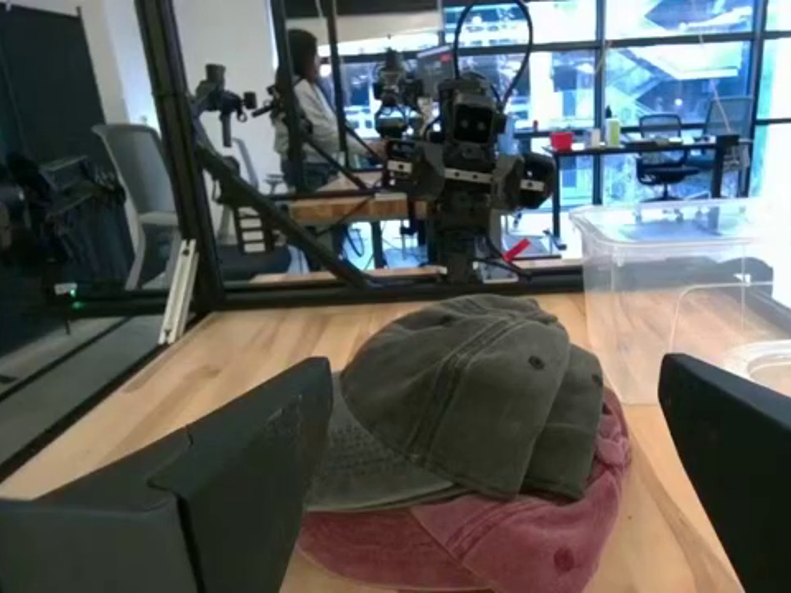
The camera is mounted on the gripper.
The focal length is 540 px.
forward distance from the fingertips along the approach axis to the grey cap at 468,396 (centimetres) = 14.1
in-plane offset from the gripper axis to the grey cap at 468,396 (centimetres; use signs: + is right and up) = (-0.4, -8.7)
